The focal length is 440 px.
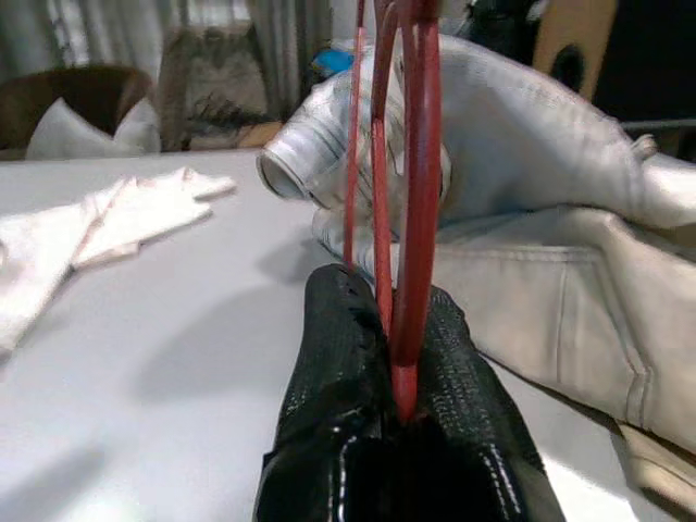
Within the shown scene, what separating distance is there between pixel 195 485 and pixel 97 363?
121 millimetres

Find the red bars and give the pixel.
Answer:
(411, 207)

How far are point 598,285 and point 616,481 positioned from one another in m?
0.099

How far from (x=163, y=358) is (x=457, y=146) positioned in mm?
242

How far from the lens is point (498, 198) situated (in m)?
0.334

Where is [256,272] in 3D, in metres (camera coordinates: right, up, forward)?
(-0.077, -0.015, 0.379)

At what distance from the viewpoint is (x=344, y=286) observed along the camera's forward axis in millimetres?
79

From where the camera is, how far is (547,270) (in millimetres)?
274

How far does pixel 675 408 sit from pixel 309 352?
0.716 feet

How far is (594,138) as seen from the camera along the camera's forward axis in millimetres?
255

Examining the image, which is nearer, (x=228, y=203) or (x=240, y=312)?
(x=240, y=312)

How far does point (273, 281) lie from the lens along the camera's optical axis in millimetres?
366

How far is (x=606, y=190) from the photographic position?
0.254m

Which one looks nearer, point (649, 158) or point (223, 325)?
point (649, 158)

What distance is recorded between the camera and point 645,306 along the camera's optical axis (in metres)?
0.219

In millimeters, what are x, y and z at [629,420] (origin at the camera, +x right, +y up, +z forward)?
(144, -83, 219)

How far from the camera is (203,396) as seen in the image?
255 millimetres

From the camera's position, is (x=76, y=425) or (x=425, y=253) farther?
(x=76, y=425)
